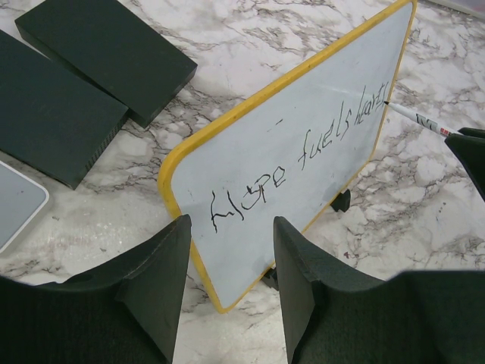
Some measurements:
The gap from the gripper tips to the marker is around 276 millimeters.
